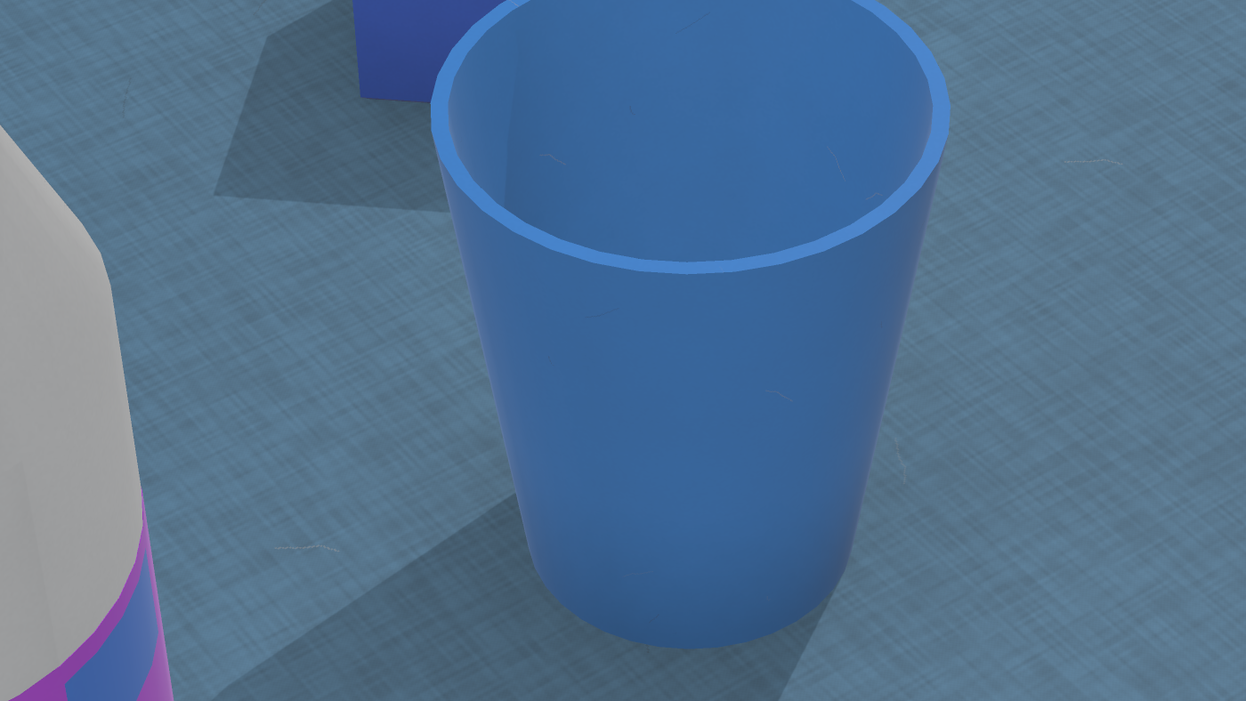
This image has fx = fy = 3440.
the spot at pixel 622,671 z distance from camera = 63.3 centimetres
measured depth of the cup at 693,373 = 57.7 centimetres
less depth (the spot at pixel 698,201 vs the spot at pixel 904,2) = The spot at pixel 698,201
